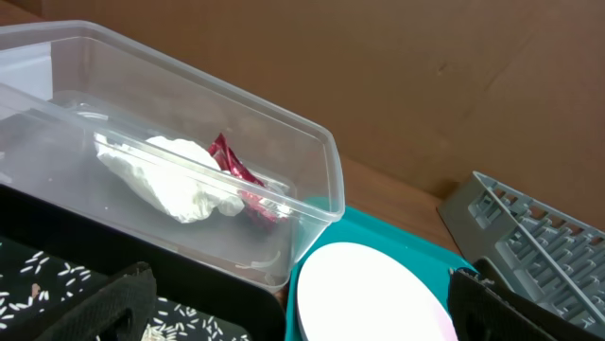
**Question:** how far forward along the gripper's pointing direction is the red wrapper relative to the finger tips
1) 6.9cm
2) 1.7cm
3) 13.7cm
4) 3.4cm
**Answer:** 3

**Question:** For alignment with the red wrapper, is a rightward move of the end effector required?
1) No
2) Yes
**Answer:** 1

